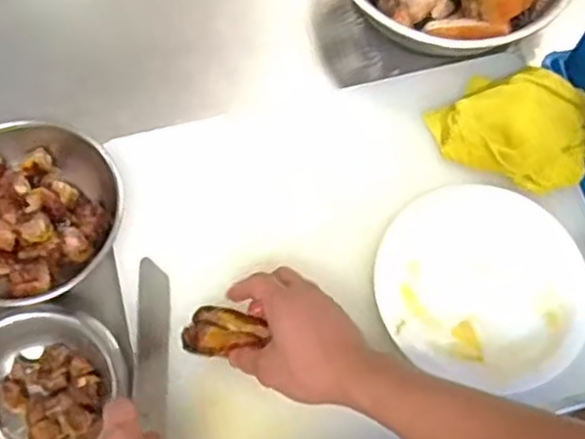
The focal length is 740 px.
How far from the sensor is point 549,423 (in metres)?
0.439

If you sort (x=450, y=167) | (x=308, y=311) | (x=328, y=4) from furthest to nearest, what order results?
(x=328, y=4)
(x=450, y=167)
(x=308, y=311)

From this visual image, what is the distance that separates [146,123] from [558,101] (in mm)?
401

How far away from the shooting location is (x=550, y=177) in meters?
0.696

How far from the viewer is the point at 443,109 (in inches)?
29.03

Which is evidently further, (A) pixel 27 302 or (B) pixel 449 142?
(B) pixel 449 142

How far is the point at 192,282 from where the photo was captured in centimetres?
65.7

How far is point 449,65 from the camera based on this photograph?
773mm

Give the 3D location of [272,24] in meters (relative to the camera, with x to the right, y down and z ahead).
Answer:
(-0.022, -0.216, 0.822)

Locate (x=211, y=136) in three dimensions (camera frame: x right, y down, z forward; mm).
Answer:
(-80, -82, 729)

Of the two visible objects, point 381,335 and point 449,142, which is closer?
point 381,335

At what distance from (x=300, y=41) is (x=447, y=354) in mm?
374

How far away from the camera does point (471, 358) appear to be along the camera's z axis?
63.7 centimetres

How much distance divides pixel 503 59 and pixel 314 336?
0.391m

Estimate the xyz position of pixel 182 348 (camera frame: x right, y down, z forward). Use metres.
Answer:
(-0.094, 0.111, 0.636)

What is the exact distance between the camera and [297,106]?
30.07 inches

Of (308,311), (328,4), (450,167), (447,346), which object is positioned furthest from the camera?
(328,4)

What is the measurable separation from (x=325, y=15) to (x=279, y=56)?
0.083 metres

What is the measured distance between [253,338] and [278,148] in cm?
19.9

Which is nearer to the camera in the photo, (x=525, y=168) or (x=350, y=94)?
(x=525, y=168)

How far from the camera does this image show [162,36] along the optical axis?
843 millimetres

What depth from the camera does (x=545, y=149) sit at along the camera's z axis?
0.689 meters

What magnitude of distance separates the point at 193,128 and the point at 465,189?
0.888 feet
